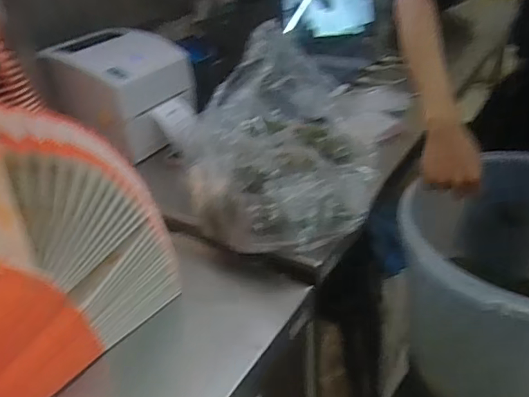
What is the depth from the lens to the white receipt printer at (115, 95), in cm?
83.4
